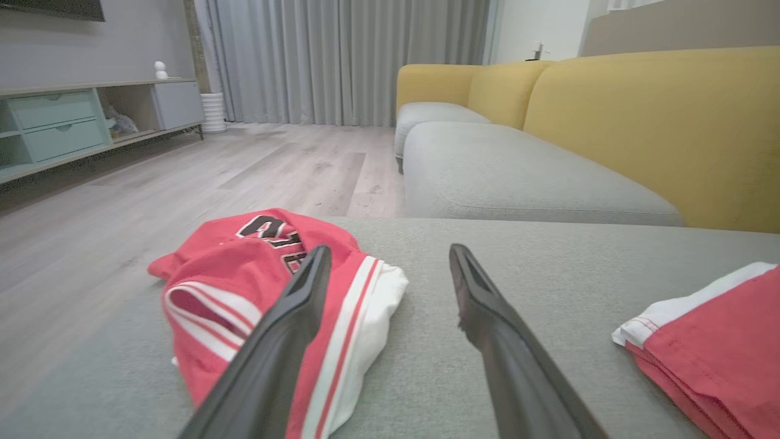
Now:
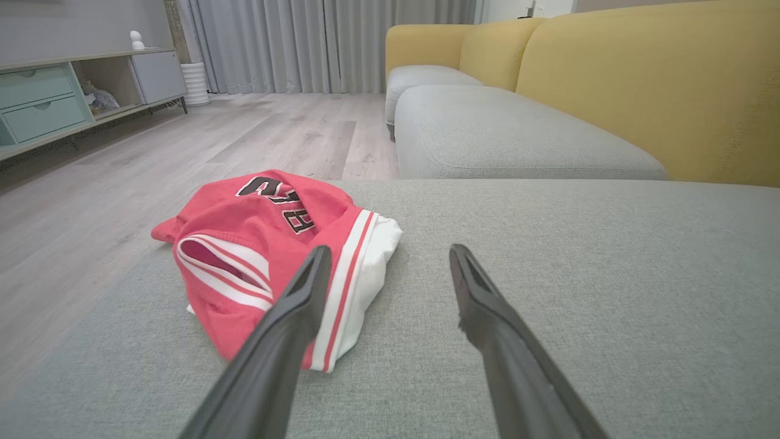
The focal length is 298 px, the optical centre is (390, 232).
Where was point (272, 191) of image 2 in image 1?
[273, 233]
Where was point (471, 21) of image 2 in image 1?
[480, 61]
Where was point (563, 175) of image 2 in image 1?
[575, 217]
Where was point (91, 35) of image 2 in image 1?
[118, 63]
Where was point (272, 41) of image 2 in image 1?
[289, 75]
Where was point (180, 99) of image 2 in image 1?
[198, 126]
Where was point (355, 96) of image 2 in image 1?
[366, 129]
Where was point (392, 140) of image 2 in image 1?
[401, 173]
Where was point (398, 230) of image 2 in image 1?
[404, 280]
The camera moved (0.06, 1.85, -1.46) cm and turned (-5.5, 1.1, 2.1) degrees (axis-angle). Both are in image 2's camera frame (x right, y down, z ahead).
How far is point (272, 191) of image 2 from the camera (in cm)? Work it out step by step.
Match in image 1: (273, 233)
Lens distortion: small
Without the rotation = (273, 233) rotated by (5.5, -1.1, -2.1) degrees = (265, 209)
Disparity in y = 209 - 191 = 18 px
Pixels from centre = 209 - 232 = -23 px
Depth = (focal length × move down - pixels from centre × move ahead) / disparity = (298 × 1.85 - (-23) × (-1.46)) / 18 = (551.3 - 33.58) / 18 = 517.72 / 18 = 28.8 cm
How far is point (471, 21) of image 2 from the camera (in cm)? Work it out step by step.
Match in image 1: (480, 61)
Lens distortion: small
Without the rotation = (480, 61) rotated by (5.5, -1.1, -2.1) degrees = (472, 18)
Disparity in y = 18 - 21 = -3 px, too small to triangulate
Depth ≈ 319.2 cm
